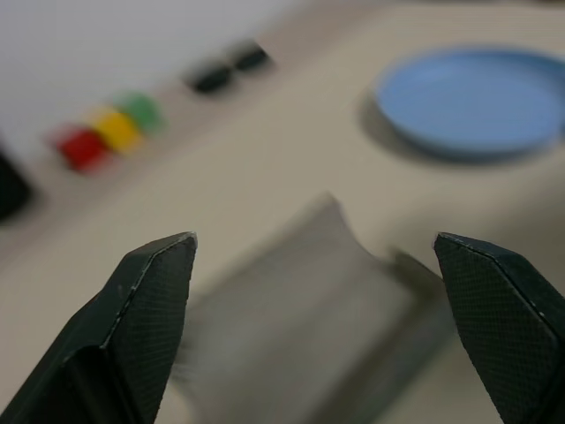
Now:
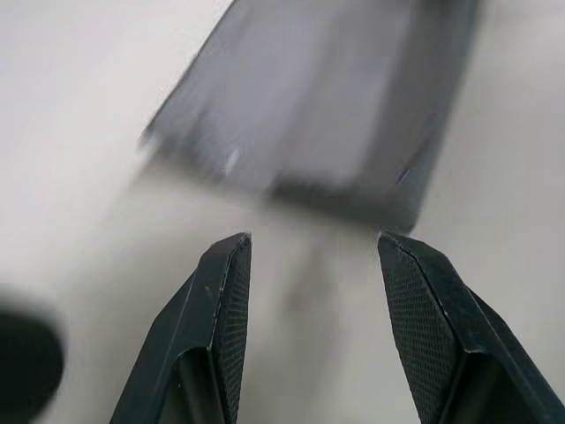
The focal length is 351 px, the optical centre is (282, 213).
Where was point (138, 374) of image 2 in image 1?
on the gripper
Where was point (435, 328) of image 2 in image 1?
on the gripper
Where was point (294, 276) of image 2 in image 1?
out of view
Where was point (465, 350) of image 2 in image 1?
on the gripper
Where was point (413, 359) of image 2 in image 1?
on the gripper
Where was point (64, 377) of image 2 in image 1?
out of view
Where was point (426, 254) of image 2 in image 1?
on the gripper
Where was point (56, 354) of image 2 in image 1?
out of view
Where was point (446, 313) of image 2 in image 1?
on the gripper
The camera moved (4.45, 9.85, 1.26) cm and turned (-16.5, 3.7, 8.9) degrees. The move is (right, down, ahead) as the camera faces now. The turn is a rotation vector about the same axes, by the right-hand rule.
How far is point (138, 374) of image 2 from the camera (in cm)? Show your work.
Match in image 1: it moves with the camera, so can't triangulate
Depth ≈ 5.7 cm
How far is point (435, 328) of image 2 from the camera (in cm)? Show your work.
Match in image 1: it moves with the camera, so can't triangulate
Depth ≈ 6.5 cm
